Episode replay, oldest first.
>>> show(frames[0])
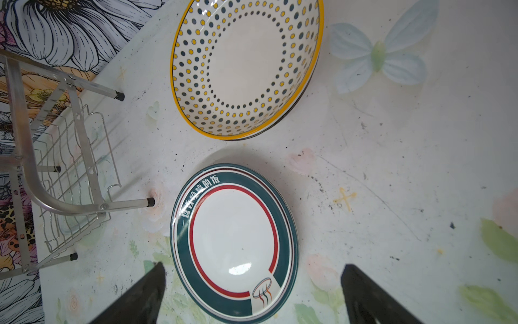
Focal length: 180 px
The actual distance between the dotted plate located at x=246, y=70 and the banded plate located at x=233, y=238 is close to 21.8 cm.
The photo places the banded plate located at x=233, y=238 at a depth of 26.4 cm.
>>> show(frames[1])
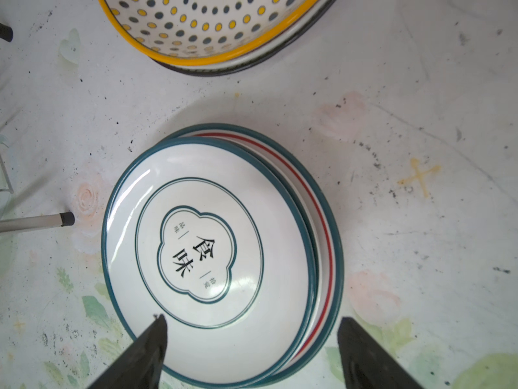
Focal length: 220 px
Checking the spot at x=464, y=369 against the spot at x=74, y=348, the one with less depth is the spot at x=464, y=369.
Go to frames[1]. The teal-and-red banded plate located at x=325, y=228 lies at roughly 14.0 cm from the camera.
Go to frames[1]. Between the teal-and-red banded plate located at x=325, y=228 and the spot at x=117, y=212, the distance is 16.9 cm.
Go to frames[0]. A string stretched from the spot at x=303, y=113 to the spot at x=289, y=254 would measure 16.4 cm.
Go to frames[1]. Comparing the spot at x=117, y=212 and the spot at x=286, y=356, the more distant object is the spot at x=117, y=212.
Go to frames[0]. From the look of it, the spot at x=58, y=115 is 50.8 cm from the camera.
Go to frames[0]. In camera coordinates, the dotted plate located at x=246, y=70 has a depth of 24.0 cm.
